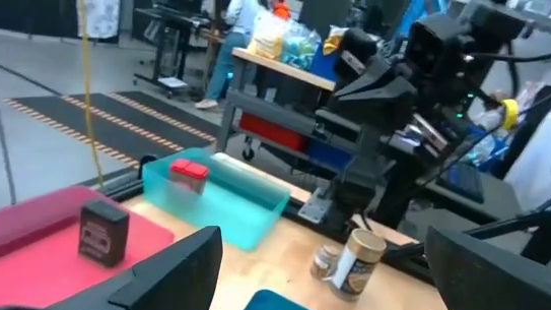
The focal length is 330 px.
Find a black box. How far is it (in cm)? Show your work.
Position in the image: (105, 219)
Edges: (100, 263), (106, 202)
Apparent size = √((106 − 100)² + (263 − 202)²) = 61 px
Physical size ≈ 8.6 cm
Distance = focal length × physical size / apparent size = 330 × 8.6 / 61 = 46.5 cm
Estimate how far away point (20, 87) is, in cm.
312.5
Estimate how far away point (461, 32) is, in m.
0.32
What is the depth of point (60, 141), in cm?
245.6
